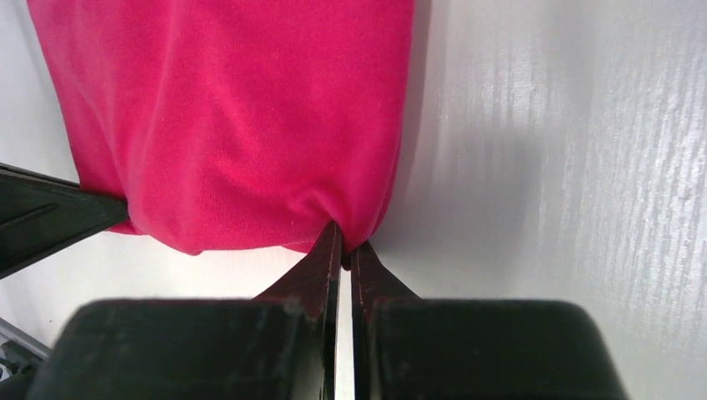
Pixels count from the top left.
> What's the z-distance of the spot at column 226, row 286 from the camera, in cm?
I'd say 20.5 cm.
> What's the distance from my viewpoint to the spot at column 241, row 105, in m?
Estimated at 0.144 m.
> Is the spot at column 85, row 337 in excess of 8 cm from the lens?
no
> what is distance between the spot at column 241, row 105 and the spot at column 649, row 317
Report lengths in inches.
approx 6.2 in
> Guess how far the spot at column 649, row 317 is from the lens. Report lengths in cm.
10.6 cm.
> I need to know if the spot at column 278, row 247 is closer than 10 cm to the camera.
no
